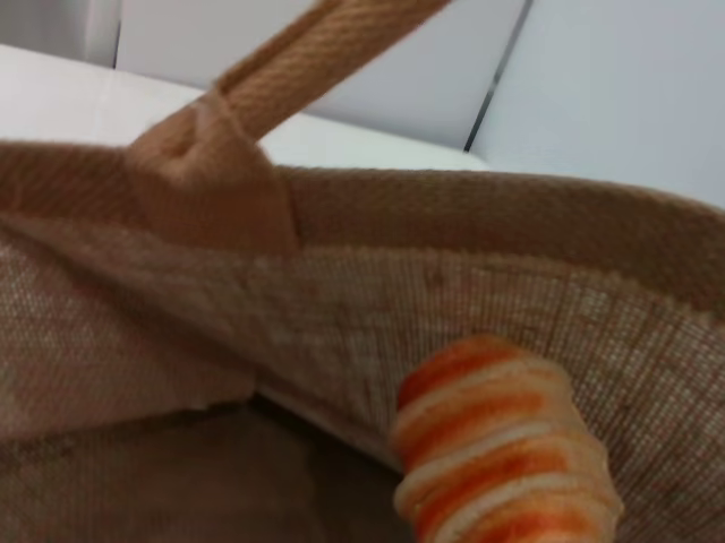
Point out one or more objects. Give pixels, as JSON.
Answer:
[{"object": "bread", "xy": [511, 453]}]

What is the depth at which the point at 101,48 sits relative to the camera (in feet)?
2.270
